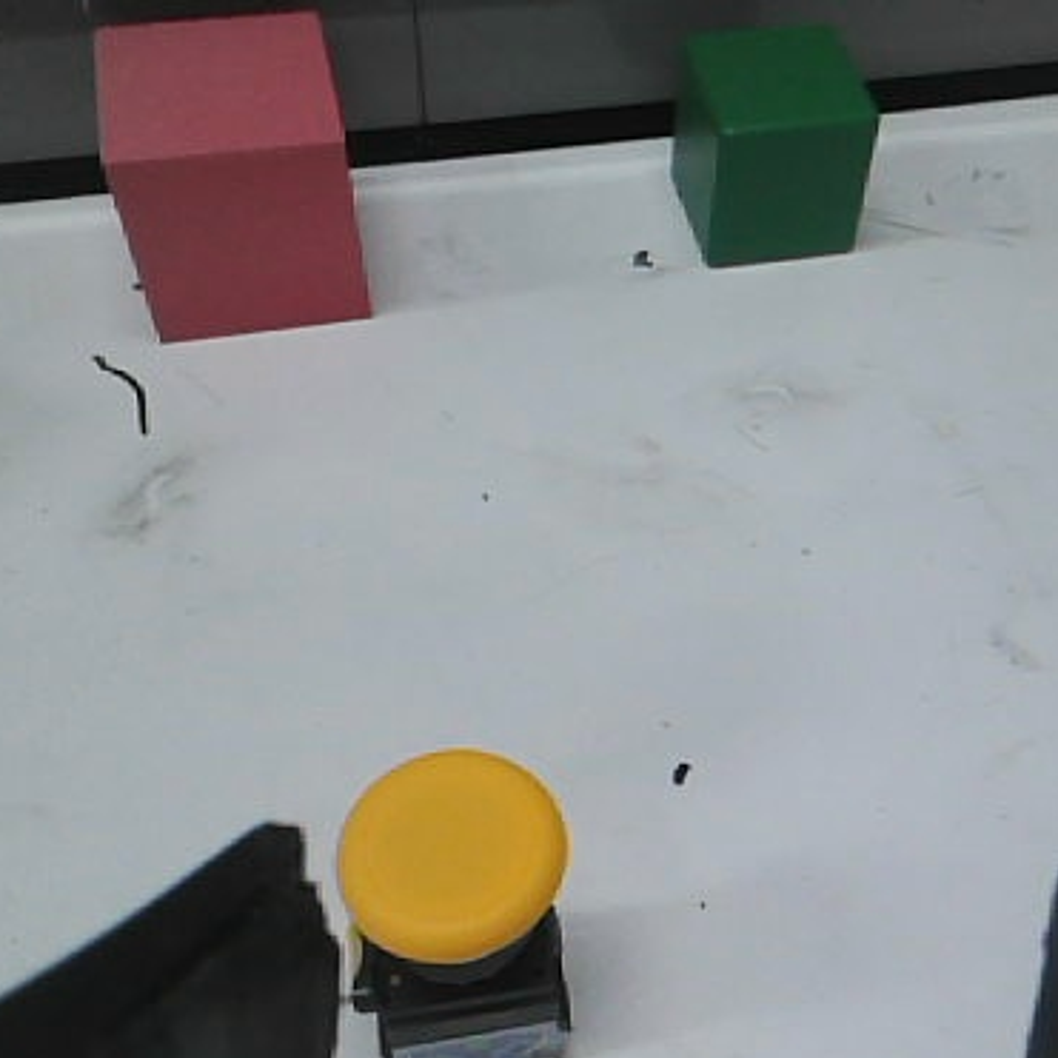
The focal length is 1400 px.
To push the red cube at (226,158) off the nearer of the photo's left and right edges, which side of it do I poke, right or left?
Answer:
right
In the camera image, is it false that the round yellow-orange cap at (454,854) isn't on the red cube at (226,158)'s right?
Answer:
yes
If the camera's near clipping plane were pushed steadily outward, which of the round yellow-orange cap at (454,854) or the red cube at (226,158) would get clipped first?
Answer:
the round yellow-orange cap
